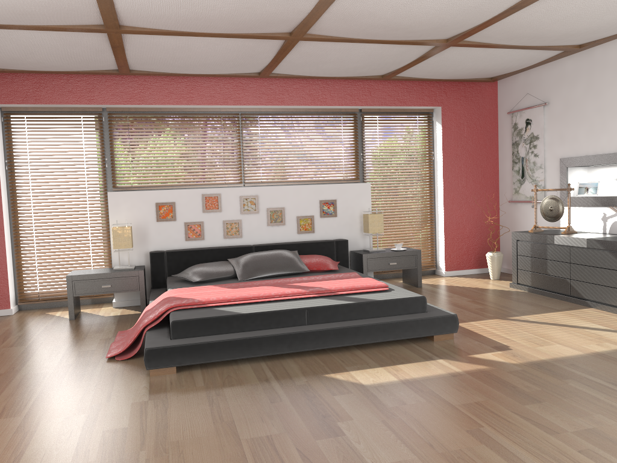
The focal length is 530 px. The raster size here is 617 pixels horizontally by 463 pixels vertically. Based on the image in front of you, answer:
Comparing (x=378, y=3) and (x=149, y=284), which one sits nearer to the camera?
(x=378, y=3)

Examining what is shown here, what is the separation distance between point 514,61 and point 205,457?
4.79 m

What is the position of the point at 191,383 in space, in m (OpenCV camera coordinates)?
(-0.70, 0.91, 3.19)

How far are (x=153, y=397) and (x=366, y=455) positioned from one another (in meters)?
1.34

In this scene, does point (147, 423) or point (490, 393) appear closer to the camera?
point (147, 423)

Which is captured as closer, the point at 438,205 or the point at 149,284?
the point at 149,284

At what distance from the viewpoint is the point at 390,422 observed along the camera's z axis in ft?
8.35

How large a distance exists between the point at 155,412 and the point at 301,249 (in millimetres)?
3275

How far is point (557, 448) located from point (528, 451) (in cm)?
13

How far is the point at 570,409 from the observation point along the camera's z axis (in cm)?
261

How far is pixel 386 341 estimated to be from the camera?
12.8 ft

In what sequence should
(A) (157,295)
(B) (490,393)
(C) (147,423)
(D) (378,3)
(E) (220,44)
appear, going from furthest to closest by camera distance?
(A) (157,295) → (E) (220,44) → (D) (378,3) → (B) (490,393) → (C) (147,423)

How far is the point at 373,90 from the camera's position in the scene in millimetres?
6301

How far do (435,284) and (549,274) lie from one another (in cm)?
131

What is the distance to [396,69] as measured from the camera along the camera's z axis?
5.61 metres

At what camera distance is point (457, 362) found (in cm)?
339

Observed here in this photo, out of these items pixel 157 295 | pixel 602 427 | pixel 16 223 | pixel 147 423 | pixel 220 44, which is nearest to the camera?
pixel 602 427

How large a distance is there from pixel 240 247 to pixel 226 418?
3.15 metres

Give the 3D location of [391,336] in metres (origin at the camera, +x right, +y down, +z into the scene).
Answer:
(0.58, 0.74, 3.74)

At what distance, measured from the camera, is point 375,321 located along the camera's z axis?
3766mm

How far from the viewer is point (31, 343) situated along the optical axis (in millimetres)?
4243

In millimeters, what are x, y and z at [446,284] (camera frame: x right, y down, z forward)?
(1576, 610, 6115)

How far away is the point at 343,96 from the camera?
6207 millimetres
